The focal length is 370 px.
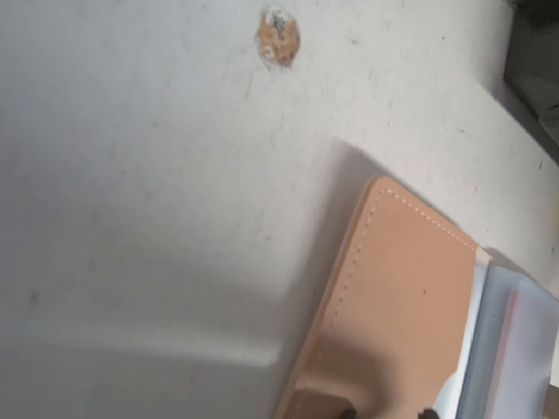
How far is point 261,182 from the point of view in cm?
8.2

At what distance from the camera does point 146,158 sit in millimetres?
72

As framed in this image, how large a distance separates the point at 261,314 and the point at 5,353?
41mm

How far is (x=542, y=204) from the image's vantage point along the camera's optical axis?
154 millimetres

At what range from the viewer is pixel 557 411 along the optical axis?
150 mm

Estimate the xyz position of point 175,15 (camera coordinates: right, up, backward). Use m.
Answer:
(-0.018, 0.033, -0.073)

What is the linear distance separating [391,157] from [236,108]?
4.7cm

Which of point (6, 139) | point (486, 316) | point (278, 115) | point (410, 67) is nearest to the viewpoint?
point (6, 139)

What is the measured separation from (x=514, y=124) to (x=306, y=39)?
106 millimetres

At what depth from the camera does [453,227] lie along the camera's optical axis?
113mm

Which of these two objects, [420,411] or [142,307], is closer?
[142,307]

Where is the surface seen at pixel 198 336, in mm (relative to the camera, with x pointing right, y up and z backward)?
(-15, -24, -78)

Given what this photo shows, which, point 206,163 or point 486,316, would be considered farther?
point 486,316

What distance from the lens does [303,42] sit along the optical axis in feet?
0.28

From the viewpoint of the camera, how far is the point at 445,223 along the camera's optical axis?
11.0 centimetres

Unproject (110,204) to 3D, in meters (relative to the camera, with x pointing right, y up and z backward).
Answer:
(-0.027, 0.001, -0.070)

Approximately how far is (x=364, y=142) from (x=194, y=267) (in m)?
0.05

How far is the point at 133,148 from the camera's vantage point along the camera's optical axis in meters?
0.07

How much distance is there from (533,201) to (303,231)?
0.13 metres

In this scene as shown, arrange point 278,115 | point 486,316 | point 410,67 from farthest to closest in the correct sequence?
point 486,316
point 410,67
point 278,115

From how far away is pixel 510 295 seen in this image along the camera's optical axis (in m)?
0.13

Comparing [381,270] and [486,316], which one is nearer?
[381,270]
